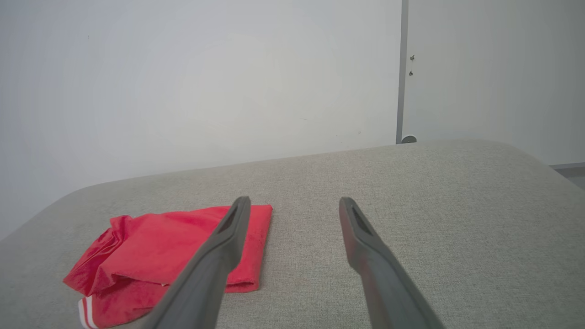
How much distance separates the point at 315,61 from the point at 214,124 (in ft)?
1.130

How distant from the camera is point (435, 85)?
60.6cm

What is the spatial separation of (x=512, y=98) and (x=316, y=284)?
73.7cm

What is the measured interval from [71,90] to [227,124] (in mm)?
488

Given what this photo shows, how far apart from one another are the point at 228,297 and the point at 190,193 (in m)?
0.236

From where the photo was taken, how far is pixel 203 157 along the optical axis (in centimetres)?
74.4

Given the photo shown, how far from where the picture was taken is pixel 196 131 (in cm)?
69.8

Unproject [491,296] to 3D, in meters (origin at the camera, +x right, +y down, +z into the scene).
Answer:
(0.171, 0.117, 0.187)

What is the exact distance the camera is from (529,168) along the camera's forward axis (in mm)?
317

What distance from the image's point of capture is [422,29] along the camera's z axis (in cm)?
53.7

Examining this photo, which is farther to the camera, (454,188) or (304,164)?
(304,164)

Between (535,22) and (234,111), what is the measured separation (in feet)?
2.560

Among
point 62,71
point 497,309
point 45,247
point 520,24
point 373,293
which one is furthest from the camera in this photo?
point 62,71

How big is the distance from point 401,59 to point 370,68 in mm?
77

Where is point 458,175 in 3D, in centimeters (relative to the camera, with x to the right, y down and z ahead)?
(24.5, 2.0, 33.2)

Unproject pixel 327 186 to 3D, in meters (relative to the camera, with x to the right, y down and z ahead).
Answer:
(0.054, 0.039, 0.356)

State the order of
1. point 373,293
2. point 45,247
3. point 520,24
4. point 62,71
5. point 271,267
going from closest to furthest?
point 373,293
point 271,267
point 45,247
point 520,24
point 62,71

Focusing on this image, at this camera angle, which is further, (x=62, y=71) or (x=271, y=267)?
(x=62, y=71)

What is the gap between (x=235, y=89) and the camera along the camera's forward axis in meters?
0.624

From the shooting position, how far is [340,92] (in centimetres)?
60.1

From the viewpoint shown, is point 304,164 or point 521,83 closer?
point 304,164

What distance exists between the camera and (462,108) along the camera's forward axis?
62.7 centimetres

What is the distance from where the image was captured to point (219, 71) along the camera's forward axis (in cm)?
60.2
